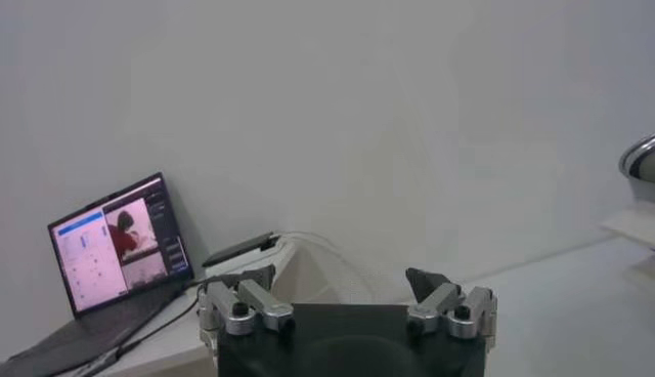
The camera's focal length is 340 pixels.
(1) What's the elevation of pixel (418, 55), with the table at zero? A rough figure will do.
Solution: Around 44 cm.
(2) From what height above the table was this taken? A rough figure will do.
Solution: Around 36 cm.
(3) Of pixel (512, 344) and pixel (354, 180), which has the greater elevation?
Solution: Pixel (354, 180).
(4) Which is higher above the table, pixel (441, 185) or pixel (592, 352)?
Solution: Pixel (441, 185).
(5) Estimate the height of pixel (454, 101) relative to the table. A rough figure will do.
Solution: Around 34 cm.
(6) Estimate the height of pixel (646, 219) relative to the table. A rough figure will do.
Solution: Around 19 cm.
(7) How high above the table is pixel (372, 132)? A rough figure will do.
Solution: Around 35 cm.
